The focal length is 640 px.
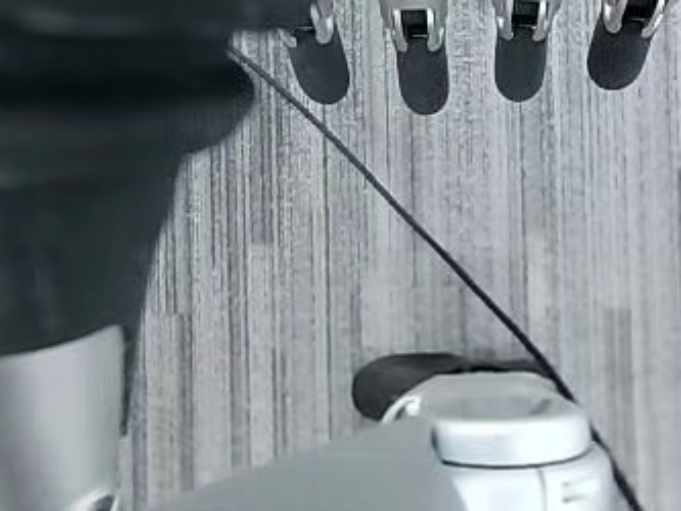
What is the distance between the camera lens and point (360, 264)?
25.69 inches

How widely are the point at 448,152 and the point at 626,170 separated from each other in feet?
0.573

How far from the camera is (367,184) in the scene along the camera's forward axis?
0.652 metres

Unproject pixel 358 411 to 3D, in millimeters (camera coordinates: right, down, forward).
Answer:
(19, 156, 648)

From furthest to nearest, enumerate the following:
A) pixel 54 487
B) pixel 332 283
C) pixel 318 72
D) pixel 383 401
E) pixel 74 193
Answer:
pixel 332 283 > pixel 383 401 > pixel 318 72 > pixel 54 487 > pixel 74 193

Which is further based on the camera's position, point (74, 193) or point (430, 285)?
point (430, 285)

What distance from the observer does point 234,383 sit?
672 mm

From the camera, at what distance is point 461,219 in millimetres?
635

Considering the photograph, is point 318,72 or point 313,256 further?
point 313,256

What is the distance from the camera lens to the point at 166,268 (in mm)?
687

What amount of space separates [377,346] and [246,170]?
0.225 metres

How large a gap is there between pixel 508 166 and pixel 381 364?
233 millimetres

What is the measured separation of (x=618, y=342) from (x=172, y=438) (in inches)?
18.02

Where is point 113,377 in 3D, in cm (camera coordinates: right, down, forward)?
(-2.5, 1.4, 7.5)

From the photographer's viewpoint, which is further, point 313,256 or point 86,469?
point 313,256

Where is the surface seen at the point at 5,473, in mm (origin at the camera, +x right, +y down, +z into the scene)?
(-36, 23, 73)

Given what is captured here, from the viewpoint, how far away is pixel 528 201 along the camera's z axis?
24.56 inches

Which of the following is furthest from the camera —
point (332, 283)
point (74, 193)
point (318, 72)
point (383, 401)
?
point (332, 283)

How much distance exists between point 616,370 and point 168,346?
1.477ft

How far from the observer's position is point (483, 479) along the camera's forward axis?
23.8 centimetres

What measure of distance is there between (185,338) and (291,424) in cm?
14.1

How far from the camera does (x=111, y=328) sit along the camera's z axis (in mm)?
71

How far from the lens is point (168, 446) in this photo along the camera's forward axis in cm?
68.3
